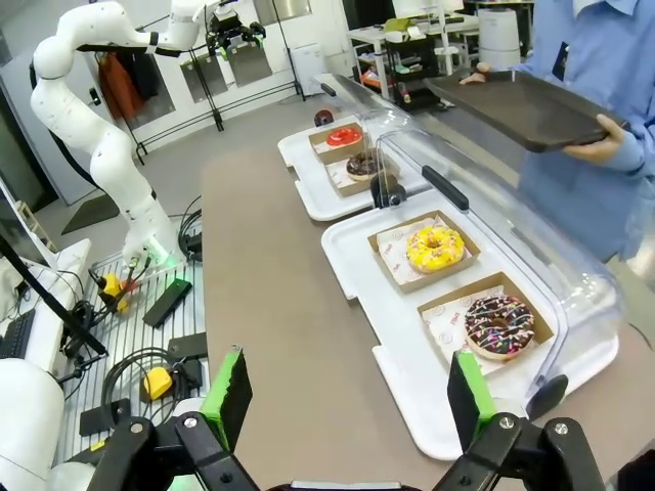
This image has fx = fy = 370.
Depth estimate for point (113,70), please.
The camera is 323.2 cm from point (113,70).
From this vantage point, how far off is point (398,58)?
Roughly 299.0 cm.
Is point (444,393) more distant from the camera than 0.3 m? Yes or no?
Yes
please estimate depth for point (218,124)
The depth is 410.4 cm.
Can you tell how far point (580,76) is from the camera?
Approximately 54.6 cm.
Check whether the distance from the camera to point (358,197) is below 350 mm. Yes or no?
No
